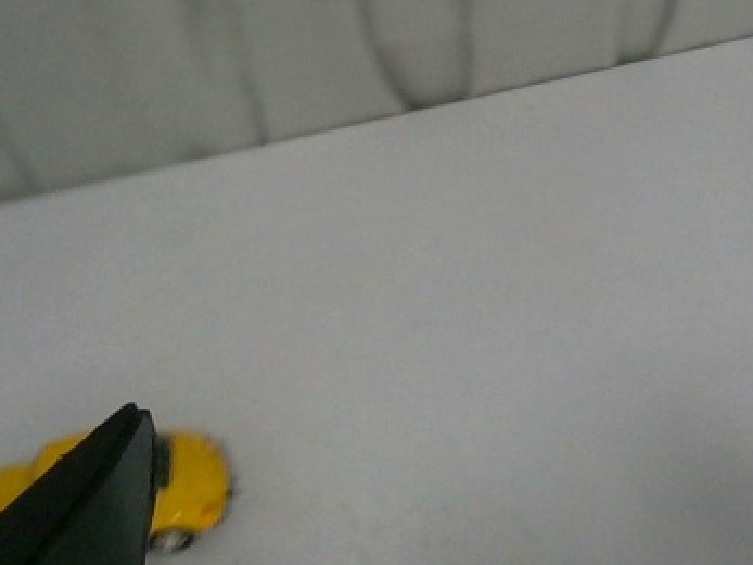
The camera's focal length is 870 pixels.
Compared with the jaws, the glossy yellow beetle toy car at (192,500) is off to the left.
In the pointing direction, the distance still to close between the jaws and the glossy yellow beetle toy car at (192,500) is 0.167 metres.
